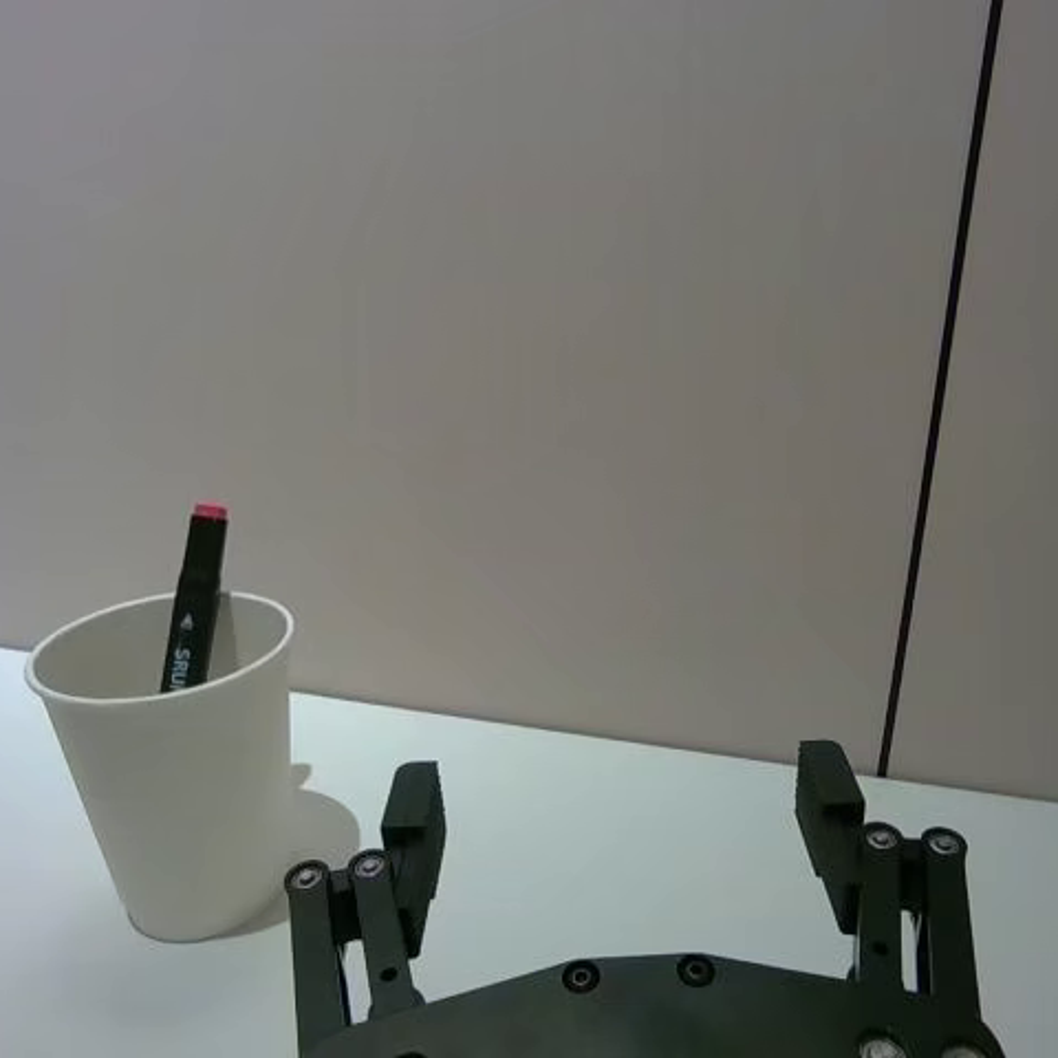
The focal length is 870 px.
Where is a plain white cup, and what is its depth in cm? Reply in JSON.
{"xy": [179, 772], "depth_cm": 29.7}
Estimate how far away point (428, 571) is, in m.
0.450
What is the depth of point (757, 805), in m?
0.409
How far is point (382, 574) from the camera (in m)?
0.458
